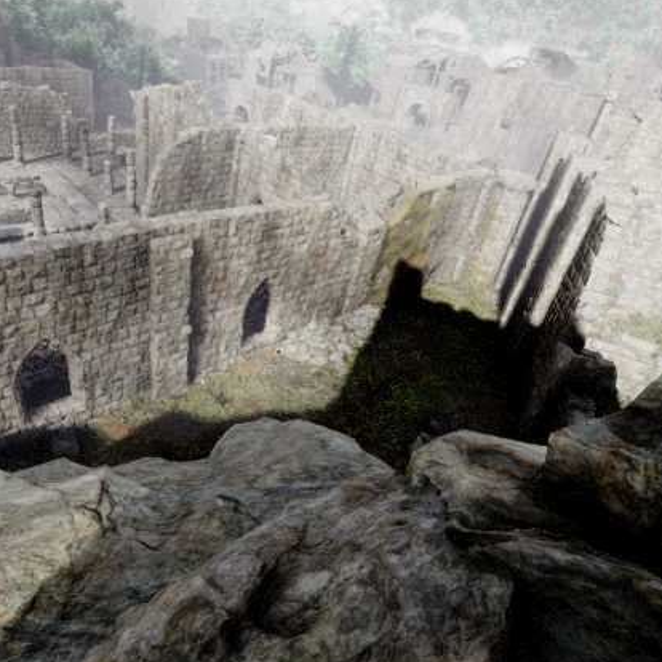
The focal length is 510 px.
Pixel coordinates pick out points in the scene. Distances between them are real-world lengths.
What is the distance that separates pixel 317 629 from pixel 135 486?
3175 millimetres

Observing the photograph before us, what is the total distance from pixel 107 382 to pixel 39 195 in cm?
1299

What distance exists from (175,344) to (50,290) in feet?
16.1

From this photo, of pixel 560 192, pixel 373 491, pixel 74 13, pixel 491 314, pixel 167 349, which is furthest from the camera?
pixel 74 13

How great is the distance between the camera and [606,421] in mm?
2840

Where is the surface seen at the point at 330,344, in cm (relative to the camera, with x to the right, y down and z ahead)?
(-12, 57, 2218)

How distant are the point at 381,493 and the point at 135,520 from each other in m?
2.34

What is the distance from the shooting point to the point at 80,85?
47.9 meters

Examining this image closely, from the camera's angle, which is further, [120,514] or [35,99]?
[35,99]

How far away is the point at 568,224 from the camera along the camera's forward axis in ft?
66.6

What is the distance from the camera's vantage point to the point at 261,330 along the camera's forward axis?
23.3 meters

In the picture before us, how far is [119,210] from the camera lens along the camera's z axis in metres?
31.8

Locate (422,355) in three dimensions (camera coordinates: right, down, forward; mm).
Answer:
(3982, 1082, 23394)

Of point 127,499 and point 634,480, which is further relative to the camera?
point 127,499

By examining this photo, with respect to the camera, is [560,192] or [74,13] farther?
[74,13]

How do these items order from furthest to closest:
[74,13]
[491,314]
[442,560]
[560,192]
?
[74,13]
[491,314]
[560,192]
[442,560]

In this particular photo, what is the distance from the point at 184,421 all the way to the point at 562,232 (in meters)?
15.9

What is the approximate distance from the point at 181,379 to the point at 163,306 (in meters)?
3.47

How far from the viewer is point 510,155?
64234 mm

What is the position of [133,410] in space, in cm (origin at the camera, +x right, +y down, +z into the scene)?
(-701, 279, 1746)

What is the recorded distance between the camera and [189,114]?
2947cm

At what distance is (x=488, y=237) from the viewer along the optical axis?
97.7 feet

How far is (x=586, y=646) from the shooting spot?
2.44 meters
